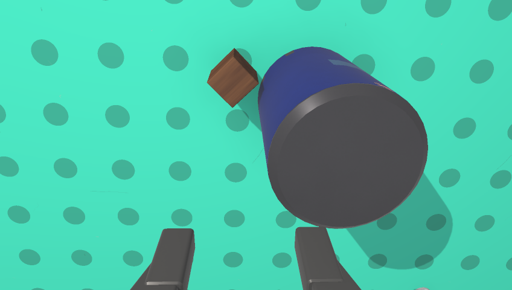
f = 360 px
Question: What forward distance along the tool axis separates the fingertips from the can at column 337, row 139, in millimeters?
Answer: 49 millimeters ahead.

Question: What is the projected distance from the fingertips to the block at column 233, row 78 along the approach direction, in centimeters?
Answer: About 12.3 centimeters.

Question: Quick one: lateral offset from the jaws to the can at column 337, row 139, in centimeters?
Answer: Close to 4.1 centimeters right.

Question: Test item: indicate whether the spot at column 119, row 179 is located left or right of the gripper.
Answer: Left, no doubt.

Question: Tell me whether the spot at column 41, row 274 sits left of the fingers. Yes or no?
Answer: yes

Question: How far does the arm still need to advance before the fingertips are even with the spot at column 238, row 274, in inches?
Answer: Around 6.3 inches to go.

